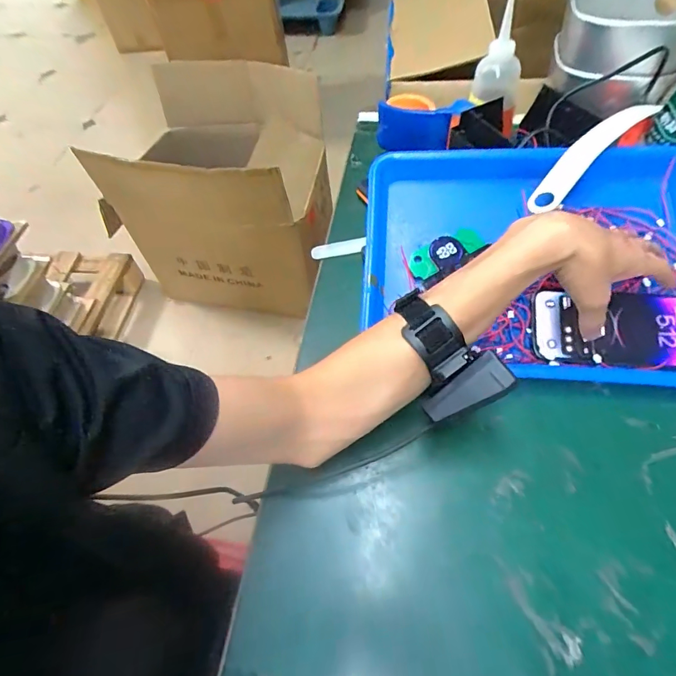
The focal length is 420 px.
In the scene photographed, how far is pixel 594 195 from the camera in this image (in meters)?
0.431

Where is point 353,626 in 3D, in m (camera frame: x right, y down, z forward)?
(0.012, 0.212, 0.308)

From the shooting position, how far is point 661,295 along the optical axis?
400 mm

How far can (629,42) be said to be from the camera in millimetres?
454

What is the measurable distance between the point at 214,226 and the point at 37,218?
1180 millimetres

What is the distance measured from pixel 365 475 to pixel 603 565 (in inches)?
7.33

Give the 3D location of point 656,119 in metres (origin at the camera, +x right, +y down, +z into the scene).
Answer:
(0.335, -0.229, 0.441)

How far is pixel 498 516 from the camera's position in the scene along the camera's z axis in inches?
13.14

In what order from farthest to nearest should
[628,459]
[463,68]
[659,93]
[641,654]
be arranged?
[463,68], [659,93], [628,459], [641,654]

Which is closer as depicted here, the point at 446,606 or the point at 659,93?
the point at 446,606

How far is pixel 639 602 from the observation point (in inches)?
11.61

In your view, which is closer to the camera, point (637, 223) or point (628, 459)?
point (628, 459)

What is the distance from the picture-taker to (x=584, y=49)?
18.94 inches

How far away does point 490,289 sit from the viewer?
314mm

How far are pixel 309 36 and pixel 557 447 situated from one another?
279.7 cm

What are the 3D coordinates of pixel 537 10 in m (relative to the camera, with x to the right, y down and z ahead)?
(0.413, -0.680, 0.870)

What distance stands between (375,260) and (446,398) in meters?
0.172

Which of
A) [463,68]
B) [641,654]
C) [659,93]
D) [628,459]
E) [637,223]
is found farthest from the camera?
[463,68]

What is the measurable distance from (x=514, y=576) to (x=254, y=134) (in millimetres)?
1285

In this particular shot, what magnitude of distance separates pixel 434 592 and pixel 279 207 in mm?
841

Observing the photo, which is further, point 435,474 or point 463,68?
point 463,68

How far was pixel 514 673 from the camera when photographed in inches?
11.03

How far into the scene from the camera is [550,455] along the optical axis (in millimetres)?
352
